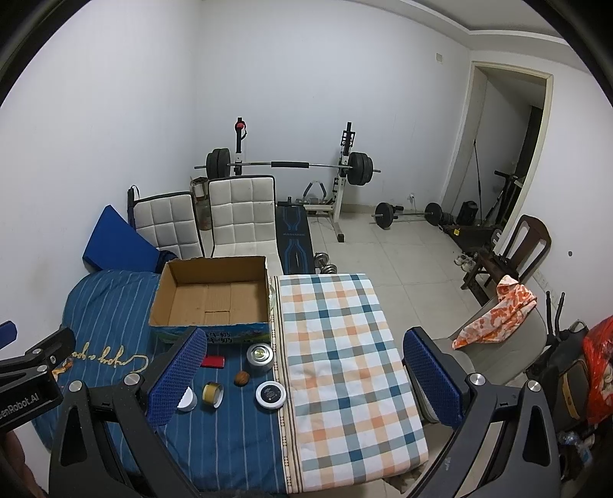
Give a pixel on the silver tin, and its distance along the optical axis in cm.
=> [259, 355], 57.1cm
Where along the depth axis is the orange cloth, counting from the camera?
=> 77.6cm
empty cardboard box visible?
=> yes
At which pixel can you see the round white-rimmed disc, and how far away, in cm?
=> [271, 394], 51.4cm
